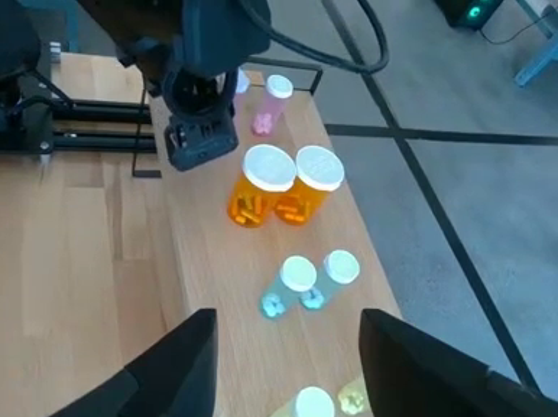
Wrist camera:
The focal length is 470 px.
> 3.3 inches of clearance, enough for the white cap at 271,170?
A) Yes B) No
A
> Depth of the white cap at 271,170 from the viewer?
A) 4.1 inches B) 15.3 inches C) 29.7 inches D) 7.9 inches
B
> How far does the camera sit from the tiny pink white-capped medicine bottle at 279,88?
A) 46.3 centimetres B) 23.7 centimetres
A
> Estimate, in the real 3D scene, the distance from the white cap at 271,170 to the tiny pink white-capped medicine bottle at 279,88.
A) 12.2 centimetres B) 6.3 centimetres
A
